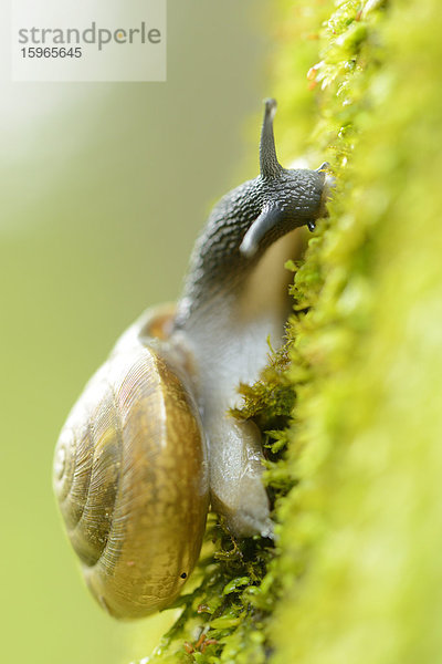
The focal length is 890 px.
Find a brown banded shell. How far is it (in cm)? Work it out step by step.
Location: (134, 481)
Edges: (132, 338), (136, 616)
Size in the image = sqrt((136 - 132)^2 + (616 - 338)^2) = 278 px
Actual size ≈ 1.8 cm
Distance from the camera = focal length * actual size / size in the image = 890 * 1.8 / 278 = 5.8 cm
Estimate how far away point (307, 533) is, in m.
0.043
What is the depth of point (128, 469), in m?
0.056
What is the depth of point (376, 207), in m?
0.043
